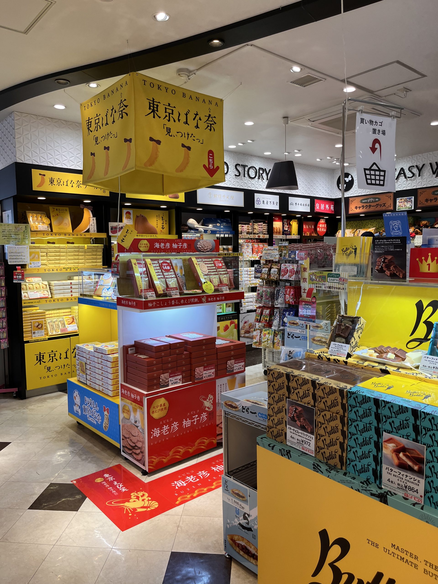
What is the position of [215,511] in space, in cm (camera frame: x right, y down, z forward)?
(-2, 156, 283)

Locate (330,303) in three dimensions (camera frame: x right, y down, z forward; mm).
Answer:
(731, 72, 2602)

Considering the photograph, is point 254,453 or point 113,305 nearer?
point 254,453

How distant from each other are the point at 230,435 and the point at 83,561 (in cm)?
114

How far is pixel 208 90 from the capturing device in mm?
4820

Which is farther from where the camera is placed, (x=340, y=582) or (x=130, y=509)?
(x=130, y=509)

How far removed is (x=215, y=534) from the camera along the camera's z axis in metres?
2.59

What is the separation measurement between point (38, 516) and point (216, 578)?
139 centimetres

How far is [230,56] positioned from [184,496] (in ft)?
13.0

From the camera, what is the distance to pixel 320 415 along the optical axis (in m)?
1.62

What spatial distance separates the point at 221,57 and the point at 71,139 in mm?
2738

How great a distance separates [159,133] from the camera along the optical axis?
10.3 ft

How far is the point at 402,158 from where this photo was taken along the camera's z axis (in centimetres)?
829

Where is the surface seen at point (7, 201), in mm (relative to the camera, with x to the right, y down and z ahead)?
(-2936, -1260, 5523)

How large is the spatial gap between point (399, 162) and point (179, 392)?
7393 mm

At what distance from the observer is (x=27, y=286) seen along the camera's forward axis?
212 inches

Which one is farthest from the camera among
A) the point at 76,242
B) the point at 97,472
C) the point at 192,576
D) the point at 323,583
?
the point at 76,242

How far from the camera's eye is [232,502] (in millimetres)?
2260

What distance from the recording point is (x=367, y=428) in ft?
4.77

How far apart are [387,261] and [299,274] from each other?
3.26 metres

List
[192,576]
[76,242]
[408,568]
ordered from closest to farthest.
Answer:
[408,568] → [192,576] → [76,242]

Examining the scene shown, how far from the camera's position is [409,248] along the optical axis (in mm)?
1974

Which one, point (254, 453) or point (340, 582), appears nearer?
point (340, 582)
